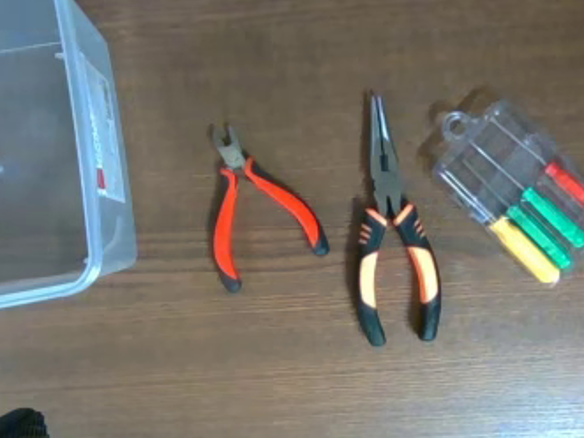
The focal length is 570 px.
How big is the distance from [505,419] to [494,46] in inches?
10.20

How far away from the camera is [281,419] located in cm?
39.1

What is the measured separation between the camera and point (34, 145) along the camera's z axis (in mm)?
409

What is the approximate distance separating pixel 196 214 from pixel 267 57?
120 millimetres

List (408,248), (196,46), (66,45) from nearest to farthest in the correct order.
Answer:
(66,45)
(408,248)
(196,46)

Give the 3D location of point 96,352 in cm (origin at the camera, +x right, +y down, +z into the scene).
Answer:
(-13.4, 9.2, 40.0)

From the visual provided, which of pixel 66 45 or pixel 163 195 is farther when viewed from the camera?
pixel 163 195

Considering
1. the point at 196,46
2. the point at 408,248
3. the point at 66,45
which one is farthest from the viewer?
the point at 196,46

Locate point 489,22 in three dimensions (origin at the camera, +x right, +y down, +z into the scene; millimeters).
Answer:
(139, -138, 397)

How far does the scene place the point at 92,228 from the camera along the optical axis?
0.309 m

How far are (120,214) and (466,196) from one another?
22.8cm

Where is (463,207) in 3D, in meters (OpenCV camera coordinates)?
(0.119, -0.008, 0.391)

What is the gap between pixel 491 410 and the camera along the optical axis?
1.258 ft

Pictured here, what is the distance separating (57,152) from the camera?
0.408m

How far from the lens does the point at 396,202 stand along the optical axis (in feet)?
1.257

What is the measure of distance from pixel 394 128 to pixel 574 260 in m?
0.155

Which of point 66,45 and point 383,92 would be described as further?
point 383,92

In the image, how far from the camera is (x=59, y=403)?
1.313 ft

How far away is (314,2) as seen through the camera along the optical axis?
40.4 cm

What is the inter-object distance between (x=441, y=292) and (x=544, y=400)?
10.3 centimetres

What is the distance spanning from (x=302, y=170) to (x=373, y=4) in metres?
0.127

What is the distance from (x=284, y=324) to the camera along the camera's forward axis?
0.394 m
